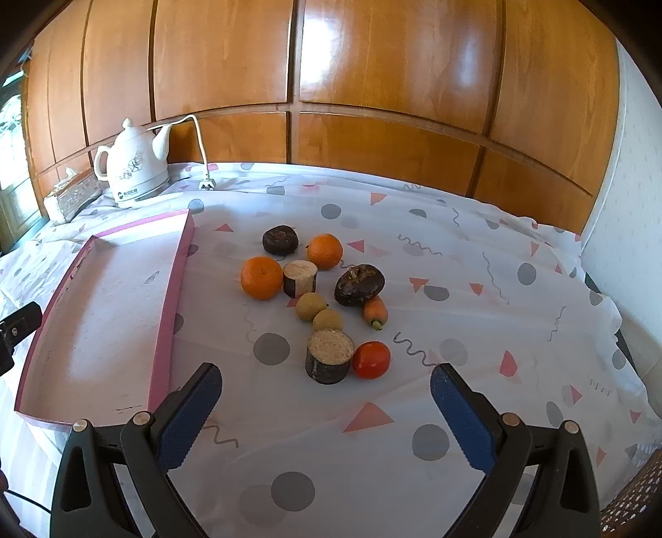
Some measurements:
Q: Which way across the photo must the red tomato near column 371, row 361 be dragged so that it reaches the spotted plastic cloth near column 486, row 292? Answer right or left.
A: right
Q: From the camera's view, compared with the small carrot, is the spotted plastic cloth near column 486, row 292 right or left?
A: right
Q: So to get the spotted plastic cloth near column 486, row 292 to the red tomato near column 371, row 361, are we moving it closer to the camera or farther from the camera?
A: closer
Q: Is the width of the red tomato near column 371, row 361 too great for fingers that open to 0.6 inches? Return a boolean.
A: true
